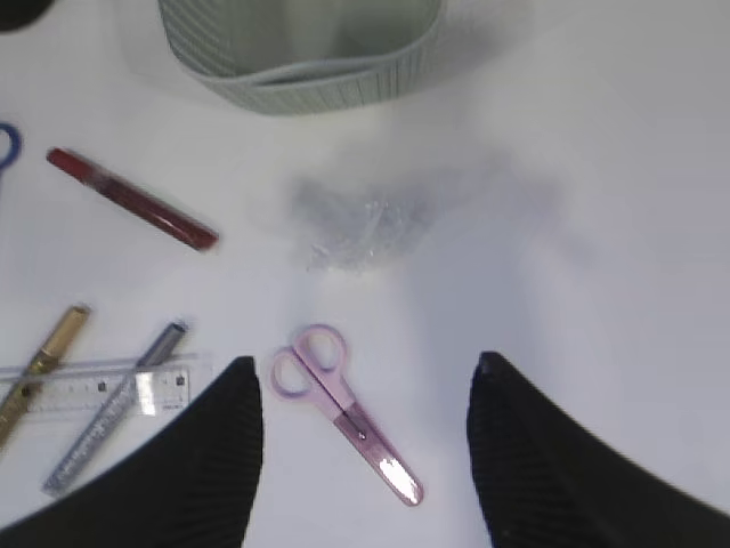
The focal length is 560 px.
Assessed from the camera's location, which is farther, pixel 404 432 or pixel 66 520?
pixel 404 432

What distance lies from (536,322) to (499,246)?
51 millimetres

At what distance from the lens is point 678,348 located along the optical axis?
1.080ft

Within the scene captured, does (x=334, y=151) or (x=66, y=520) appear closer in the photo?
(x=66, y=520)

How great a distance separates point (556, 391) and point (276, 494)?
180 mm

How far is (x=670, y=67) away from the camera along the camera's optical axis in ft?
1.150

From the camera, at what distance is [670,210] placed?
0.339m

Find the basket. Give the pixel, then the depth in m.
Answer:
(302, 86), 0.293 m

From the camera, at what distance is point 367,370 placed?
13.64 inches

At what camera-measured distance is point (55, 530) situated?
2.46 inches

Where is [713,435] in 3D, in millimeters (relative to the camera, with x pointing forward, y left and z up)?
(322, -198, -104)

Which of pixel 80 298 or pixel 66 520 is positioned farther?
pixel 80 298

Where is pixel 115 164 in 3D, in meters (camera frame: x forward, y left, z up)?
(0.382, 0.170, 0.059)

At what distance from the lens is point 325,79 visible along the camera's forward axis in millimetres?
291

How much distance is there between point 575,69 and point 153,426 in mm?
350

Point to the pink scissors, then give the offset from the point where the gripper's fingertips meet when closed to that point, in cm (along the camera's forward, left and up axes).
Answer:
[343, 412], offset (22.0, 1.3, -7.2)

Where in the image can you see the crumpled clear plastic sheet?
(355, 223)

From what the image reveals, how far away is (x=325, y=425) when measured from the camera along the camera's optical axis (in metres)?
0.345

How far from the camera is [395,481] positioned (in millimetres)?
334

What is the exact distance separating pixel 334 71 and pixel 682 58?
8.86 inches
